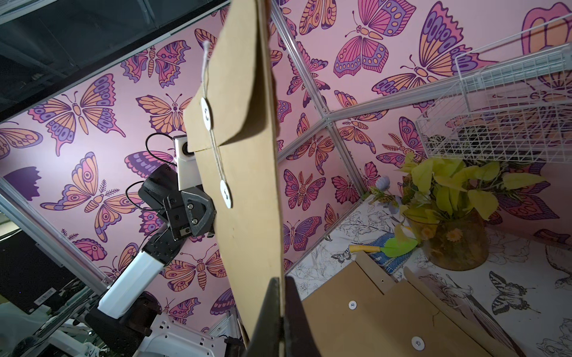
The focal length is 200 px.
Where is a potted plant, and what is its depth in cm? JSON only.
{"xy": [445, 203], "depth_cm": 47.7}
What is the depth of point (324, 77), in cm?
78.7
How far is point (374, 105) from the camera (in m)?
0.617
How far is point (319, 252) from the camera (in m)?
0.837
